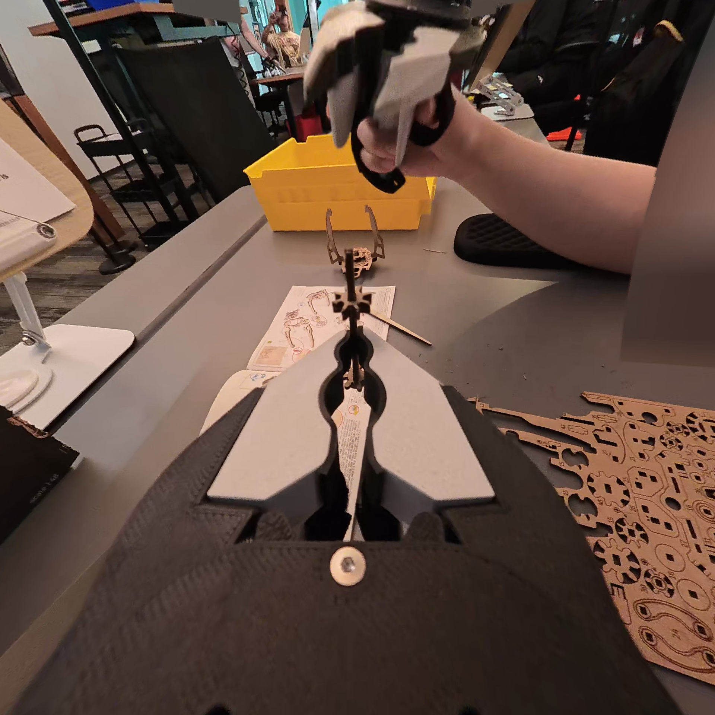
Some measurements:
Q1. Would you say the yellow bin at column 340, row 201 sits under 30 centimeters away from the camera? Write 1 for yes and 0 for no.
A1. 0

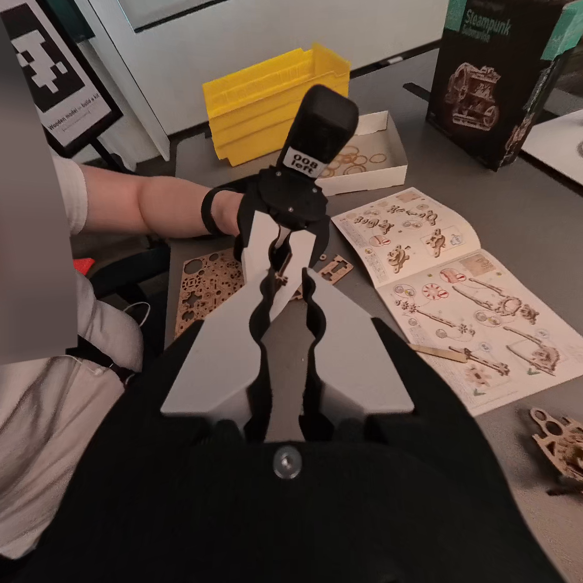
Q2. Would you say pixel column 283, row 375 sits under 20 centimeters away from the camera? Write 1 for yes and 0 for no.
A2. 0

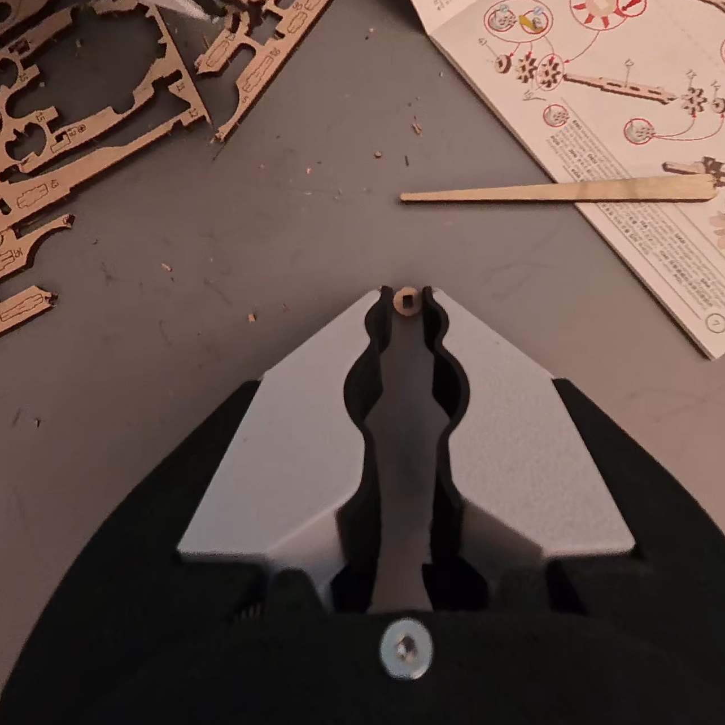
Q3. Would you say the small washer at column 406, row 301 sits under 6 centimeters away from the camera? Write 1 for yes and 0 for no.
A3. 0

